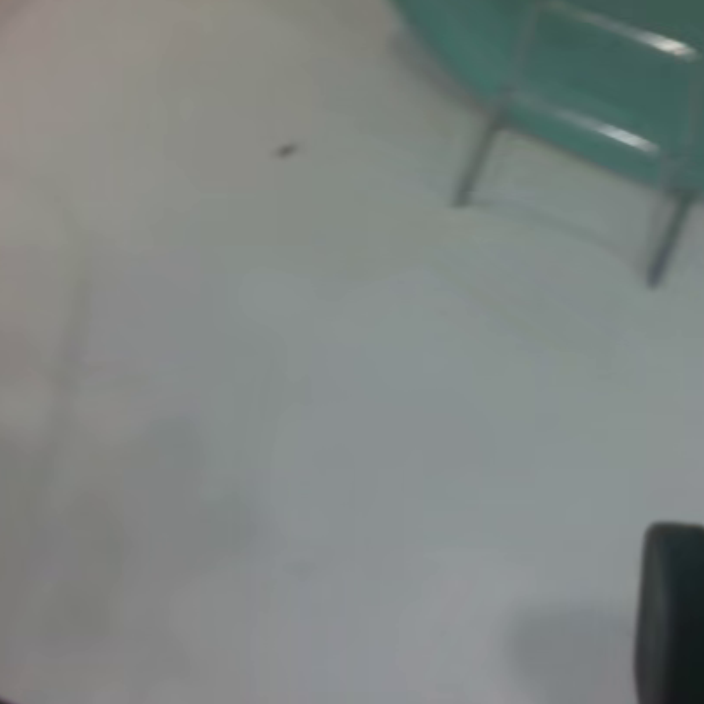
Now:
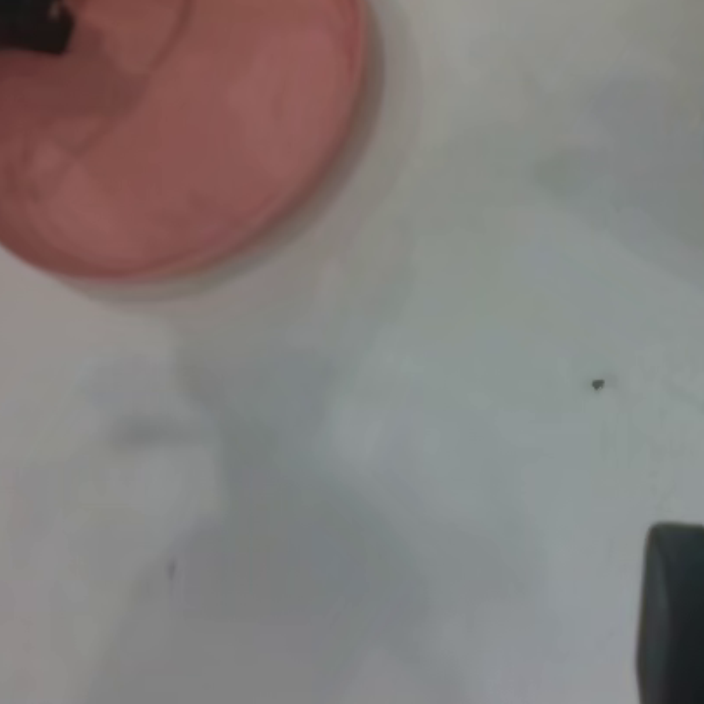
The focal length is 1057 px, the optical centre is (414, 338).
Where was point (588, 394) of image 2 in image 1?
[278, 159]
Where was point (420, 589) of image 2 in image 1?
[137, 340]
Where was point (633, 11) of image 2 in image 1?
out of view
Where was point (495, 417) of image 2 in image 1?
[196, 185]
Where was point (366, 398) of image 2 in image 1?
[71, 177]
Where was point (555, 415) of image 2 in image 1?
[250, 179]
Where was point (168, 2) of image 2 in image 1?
out of view
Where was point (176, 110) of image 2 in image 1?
out of view
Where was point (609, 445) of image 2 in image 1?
[299, 200]
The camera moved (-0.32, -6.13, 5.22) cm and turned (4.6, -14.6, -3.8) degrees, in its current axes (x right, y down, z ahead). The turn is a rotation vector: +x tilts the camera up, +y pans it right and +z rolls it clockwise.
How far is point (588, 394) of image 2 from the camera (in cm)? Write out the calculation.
Same point in image 1: (278, 159)
Lens distortion: small
Corrected for the turn = (278, 159) rotated by (-4.6, 14.6, 3.8) degrees = (558, 246)
Shift in y = 246 - 394 = -148 px
Pixels from centre = 246 - 338 = -92 px
Depth = (focal length * move down - pixels from centre * move ahead) / shift = (1057 * (-6.13) - (-92) * 5.22) / (-148) = (-6479.41 - (-480.24)) / (-148) = -5999.17 / (-148) = 40.5 cm
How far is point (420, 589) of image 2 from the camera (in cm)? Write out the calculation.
Same point in image 1: (137, 340)
Lens distortion: small
Corrected for the turn = (137, 340) rotated by (-4.6, 14.6, 3.8) degrees = (410, 415)
Shift in y = 415 - 589 = -174 px
Pixels from centre = 415 - 338 = 77 px
Depth = (focal length * move down - pixels from centre * move ahead) / shift = (1057 * (-6.13) - 77 * 5.22) / (-174) = (-6479.41 - 401.94) / (-174) = -6881.35 / (-174) = 39.5 cm
